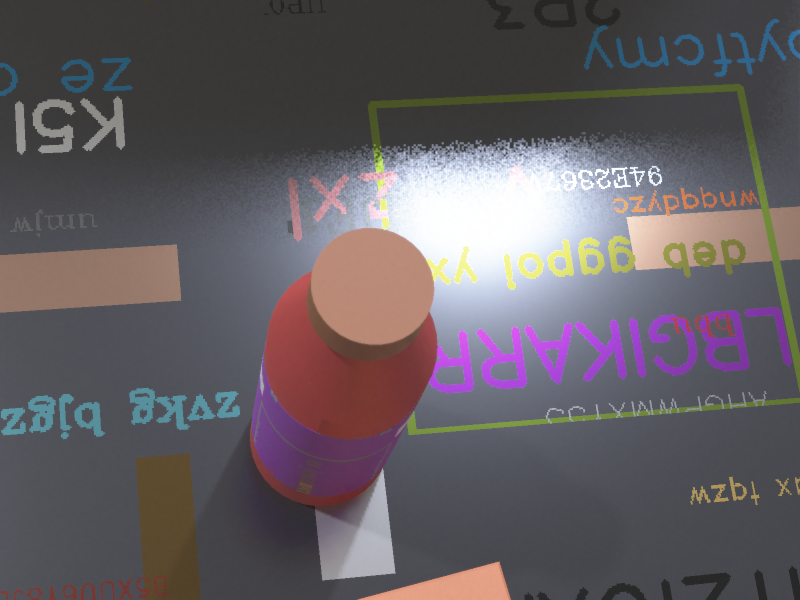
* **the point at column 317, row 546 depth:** 501 mm.
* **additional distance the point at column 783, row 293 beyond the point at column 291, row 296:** 144 mm.
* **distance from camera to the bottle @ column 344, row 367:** 391 mm.
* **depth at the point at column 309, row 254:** 534 mm.
